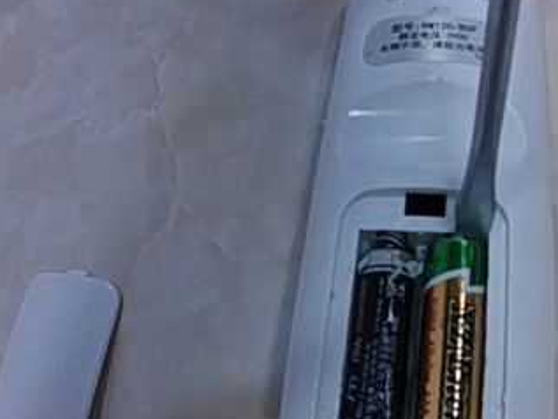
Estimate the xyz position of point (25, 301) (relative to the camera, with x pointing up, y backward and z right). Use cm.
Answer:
(-2.1, -13.9, -6.1)

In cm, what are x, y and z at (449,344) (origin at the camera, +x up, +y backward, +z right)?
(-2.0, -9.0, 2.5)

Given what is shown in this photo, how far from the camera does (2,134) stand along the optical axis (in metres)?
0.17

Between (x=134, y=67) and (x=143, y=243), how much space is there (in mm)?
54

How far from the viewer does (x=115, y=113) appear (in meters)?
0.16

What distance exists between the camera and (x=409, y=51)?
0.379 feet

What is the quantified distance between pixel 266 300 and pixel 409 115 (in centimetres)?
4.6

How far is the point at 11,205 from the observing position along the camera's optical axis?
157 mm

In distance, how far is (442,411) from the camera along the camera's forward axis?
0.09 m

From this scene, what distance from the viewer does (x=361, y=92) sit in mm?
116

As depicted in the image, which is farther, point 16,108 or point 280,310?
point 16,108

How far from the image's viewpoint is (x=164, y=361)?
12.5 cm

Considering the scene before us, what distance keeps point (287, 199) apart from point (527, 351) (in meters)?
0.06

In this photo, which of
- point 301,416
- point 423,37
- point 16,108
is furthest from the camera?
point 16,108

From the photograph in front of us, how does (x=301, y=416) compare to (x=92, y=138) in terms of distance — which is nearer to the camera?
(x=301, y=416)

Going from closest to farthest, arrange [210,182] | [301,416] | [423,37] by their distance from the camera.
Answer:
[301,416]
[423,37]
[210,182]

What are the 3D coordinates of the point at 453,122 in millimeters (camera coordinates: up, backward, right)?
(15, -106, 30)

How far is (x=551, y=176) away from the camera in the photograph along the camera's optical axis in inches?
4.29

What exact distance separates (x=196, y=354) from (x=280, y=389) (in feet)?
0.06

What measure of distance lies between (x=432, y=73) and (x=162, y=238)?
68 millimetres

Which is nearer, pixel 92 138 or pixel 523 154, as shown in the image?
pixel 523 154

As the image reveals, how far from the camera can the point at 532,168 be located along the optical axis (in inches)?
4.09

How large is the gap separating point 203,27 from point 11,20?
3.20 inches
